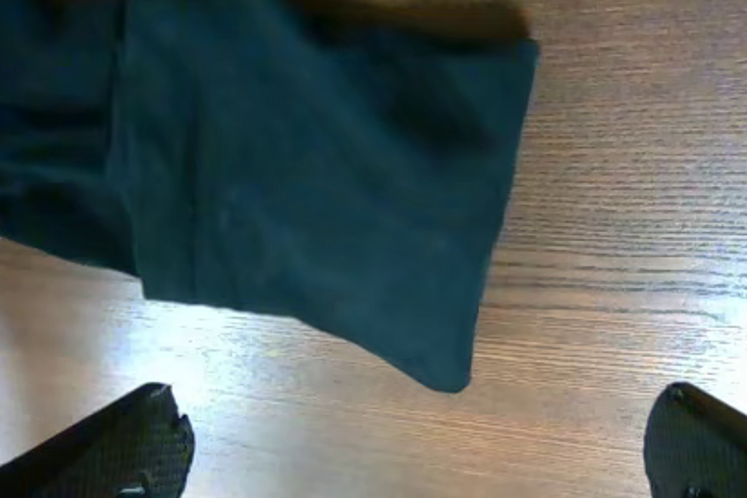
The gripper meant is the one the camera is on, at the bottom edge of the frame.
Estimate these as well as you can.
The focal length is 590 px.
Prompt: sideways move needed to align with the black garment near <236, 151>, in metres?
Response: left 0.07

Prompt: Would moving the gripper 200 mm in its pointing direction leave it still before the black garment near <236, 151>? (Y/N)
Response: N

